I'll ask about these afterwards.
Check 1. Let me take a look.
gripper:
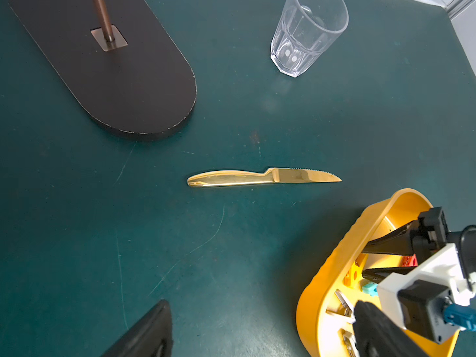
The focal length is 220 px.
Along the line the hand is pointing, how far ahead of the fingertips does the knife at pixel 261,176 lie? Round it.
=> 8 inches.
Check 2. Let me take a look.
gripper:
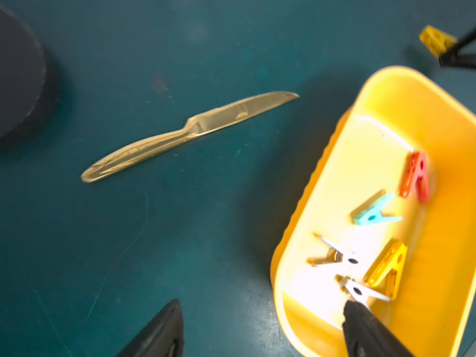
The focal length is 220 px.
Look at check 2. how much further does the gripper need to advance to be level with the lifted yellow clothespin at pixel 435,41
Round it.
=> 10 inches.
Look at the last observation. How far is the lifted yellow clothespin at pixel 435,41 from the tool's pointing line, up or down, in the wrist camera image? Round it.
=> 5 inches up.
